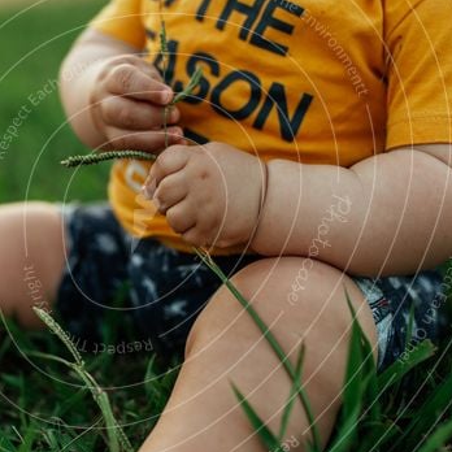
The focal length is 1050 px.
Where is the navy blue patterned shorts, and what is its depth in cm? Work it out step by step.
Position in the image: (183, 285)
Opposite edges: (62, 277), (440, 316)
Apparent size = sqrt((440 - 62)**2 + (316 - 277)**2) = 380 px
Real size ~ 20.8 cm
Distance from the camera = focal length * real size / apparent size = 1050 * 20.8 / 380 = 57.5 cm
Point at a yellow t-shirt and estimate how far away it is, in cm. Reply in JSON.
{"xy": [320, 46], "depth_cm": 51.9}
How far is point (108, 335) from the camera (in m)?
0.601
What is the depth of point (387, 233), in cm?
48.7
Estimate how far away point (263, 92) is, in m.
0.528
